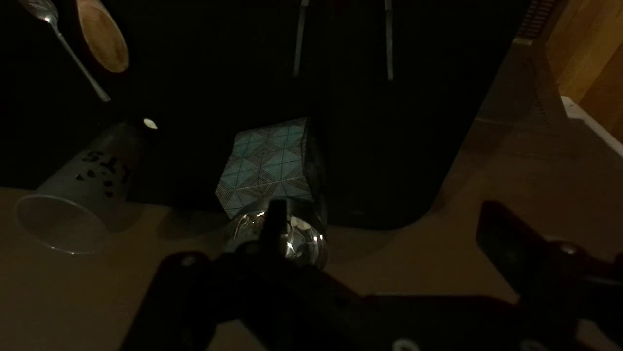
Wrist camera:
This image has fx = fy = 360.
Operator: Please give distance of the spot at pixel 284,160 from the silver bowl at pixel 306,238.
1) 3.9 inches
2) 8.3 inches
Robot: 1
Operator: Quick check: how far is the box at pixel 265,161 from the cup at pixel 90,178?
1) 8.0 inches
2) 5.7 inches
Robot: 1
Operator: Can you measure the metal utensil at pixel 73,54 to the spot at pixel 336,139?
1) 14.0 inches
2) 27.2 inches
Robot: 1
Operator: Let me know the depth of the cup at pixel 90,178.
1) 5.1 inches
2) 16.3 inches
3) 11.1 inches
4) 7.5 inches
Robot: 2
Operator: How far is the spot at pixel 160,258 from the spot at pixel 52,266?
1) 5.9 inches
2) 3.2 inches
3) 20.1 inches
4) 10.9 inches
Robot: 1
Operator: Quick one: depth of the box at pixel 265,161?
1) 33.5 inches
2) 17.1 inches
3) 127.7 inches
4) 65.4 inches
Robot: 2
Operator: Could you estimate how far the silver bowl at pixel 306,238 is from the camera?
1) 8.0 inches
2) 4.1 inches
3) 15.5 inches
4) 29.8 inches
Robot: 3
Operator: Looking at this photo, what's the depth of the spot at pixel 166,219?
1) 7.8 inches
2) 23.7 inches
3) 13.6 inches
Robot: 2
